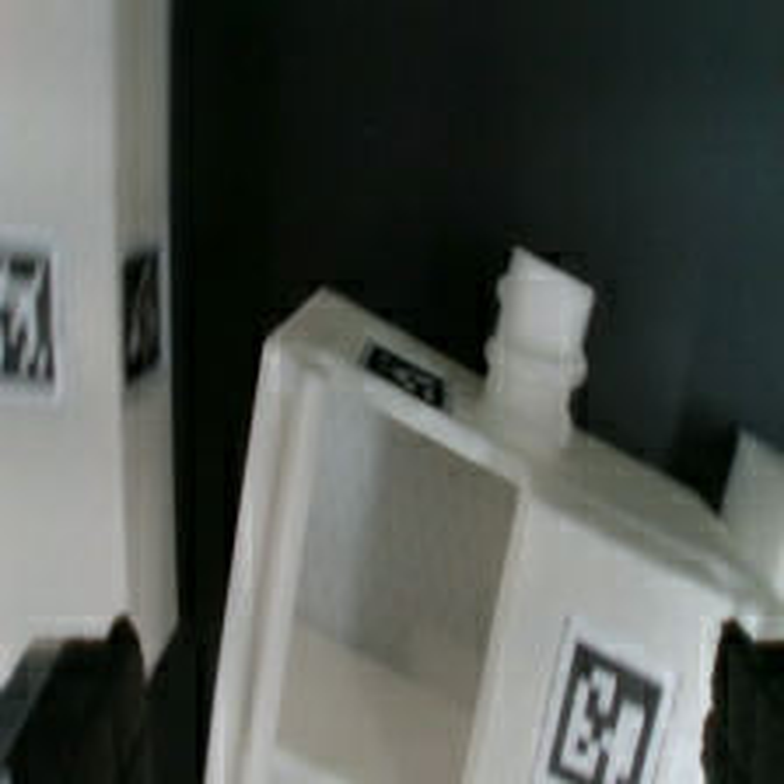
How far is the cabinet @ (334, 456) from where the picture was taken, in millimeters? 179 mm
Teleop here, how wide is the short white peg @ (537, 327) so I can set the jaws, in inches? 0.9 in
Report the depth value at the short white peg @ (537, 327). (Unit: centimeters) 13.2 cm
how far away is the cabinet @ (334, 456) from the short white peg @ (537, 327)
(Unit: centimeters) 7.5 cm
